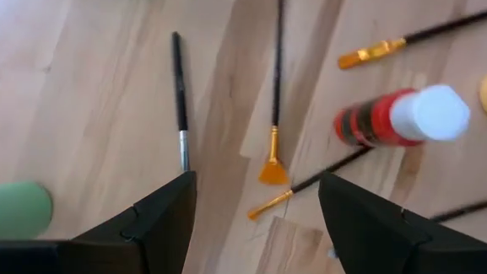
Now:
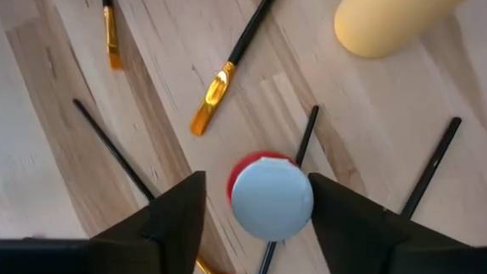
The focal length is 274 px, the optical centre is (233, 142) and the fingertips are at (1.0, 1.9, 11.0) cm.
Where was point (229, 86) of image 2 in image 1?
[383, 56]
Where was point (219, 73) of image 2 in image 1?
[389, 42]
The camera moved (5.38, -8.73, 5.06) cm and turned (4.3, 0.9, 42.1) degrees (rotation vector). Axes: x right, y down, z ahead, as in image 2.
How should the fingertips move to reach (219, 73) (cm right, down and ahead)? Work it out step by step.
Match in image 1: (389, 42)
Lens distortion: small
Corrected for the turn = (389, 42) rotated by (-4.3, -0.9, -42.1) degrees = (283, -10)
Disparity in y = -10 − 73 = -83 px
Pixels from centre = -10 − 142 = -152 px
Depth = (focal length × move down − pixels from centre × move ahead) ÷ disparity = (274 × (-8.73) − (-152) × 5.06) ÷ (-83) = (-2392.02 − (-769.12)) ÷ (-83) = -1622.9 ÷ (-83) = 19.6 cm
Right of the camera = (x − centre x) × depth ÷ focal length = (219 − 233) × 19.6 ÷ 274 = -1.0 cm
Down from the camera = (y − centre y) × depth ÷ focal length = (73 − 142) × 19.6 ÷ 274 = -4.9 cm
Offset = (right, down, depth) − fingertips = (-1.0, -4.9, 19.6) − (1.0, 1.9, 11.0) = (-2.0, -6.8, 8.6) cm
If I closed now, would that point be between the fingertips? no
